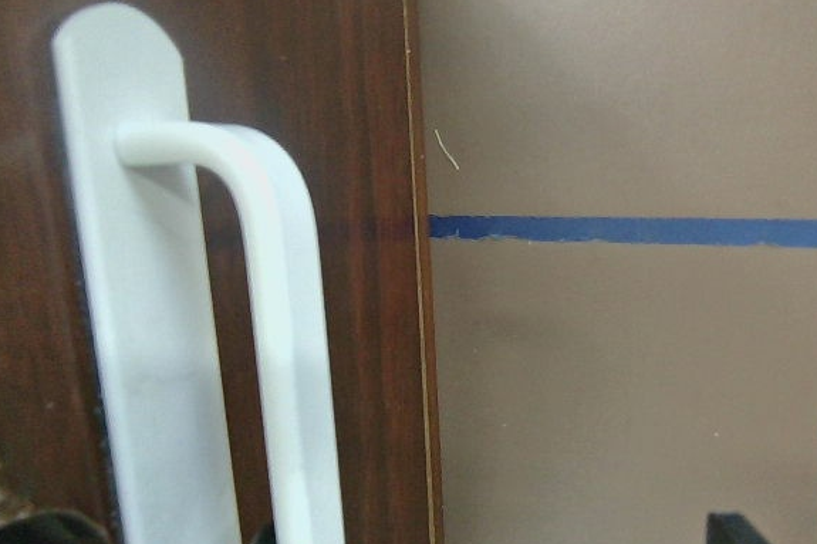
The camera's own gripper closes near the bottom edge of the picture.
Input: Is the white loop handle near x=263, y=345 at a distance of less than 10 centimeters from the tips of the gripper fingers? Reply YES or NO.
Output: YES
